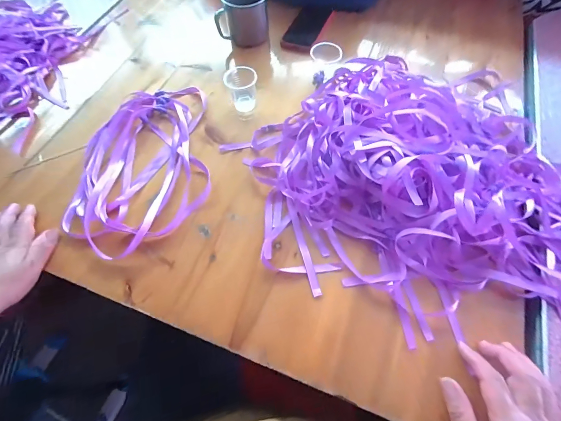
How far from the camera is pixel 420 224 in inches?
13.61

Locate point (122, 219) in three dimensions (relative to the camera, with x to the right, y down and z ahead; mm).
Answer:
(-211, 12, 381)

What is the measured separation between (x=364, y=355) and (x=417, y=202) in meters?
0.182

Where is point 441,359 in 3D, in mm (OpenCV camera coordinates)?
(172, 159, 306)

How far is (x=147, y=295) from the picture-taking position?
0.347 meters

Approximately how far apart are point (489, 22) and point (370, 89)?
0.387 meters

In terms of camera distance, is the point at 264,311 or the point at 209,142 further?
the point at 209,142

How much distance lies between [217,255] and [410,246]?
0.241 metres

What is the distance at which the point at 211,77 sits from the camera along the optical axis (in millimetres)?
514

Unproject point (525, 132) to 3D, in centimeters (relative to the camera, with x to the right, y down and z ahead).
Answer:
(37.6, -12.0, 44.1)

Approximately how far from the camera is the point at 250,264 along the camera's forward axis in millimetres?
359

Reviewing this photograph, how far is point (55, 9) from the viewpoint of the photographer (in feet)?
2.032

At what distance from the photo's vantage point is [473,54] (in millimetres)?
535

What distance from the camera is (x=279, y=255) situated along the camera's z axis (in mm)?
364

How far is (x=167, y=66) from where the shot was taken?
20.82 inches

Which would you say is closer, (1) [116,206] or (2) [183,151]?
(1) [116,206]

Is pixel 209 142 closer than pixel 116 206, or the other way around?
pixel 116 206

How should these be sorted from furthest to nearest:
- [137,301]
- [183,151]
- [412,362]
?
[183,151] > [137,301] > [412,362]

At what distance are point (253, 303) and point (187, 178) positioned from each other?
0.202 meters

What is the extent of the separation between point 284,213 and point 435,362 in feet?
0.785

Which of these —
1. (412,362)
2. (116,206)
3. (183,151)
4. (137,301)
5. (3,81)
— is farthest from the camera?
(3,81)

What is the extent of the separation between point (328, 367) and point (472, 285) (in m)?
0.191

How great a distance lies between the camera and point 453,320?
0.324 meters
